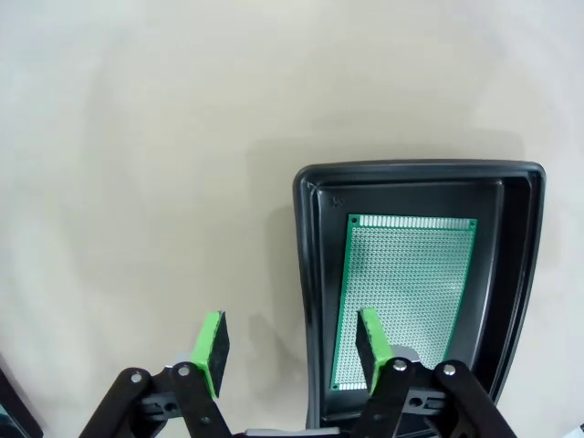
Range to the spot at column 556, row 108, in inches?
roughly 6.2 inches
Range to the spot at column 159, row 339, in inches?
roughly 7.6 inches
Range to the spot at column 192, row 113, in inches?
roughly 6.3 inches
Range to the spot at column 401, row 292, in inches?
roughly 7.3 inches
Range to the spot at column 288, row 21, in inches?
roughly 5.8 inches
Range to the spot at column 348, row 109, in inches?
roughly 6.3 inches
